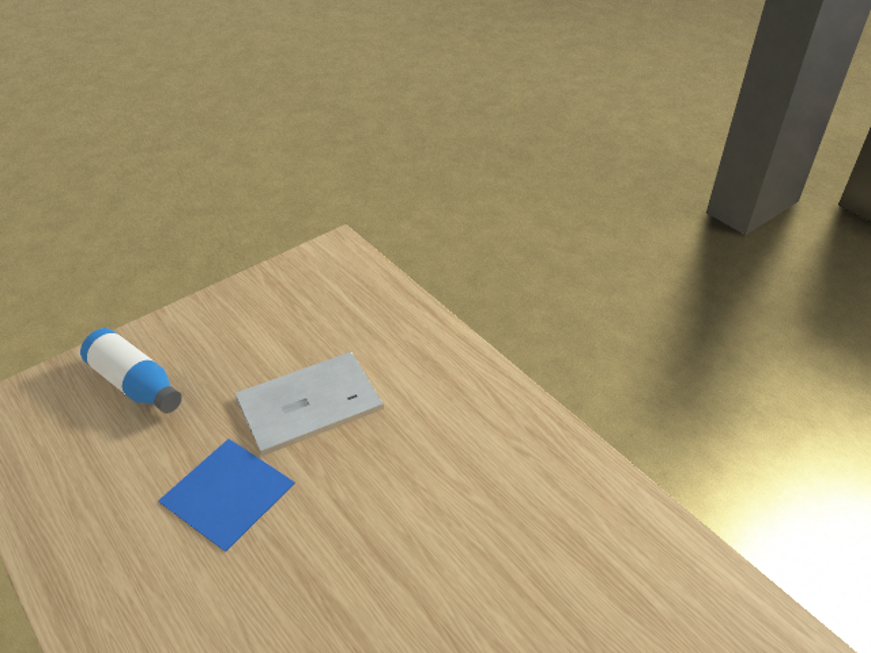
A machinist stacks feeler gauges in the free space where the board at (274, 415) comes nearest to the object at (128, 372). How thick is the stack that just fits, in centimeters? 6.2 centimetres
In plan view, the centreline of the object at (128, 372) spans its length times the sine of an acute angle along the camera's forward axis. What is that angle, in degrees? 39°
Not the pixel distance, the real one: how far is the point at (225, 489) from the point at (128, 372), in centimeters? 19.6 centimetres
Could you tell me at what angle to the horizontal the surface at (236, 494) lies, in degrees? 0°
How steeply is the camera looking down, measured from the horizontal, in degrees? 44°
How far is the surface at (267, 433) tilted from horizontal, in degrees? 0°
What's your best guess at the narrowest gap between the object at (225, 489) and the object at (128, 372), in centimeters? 7.9 centimetres
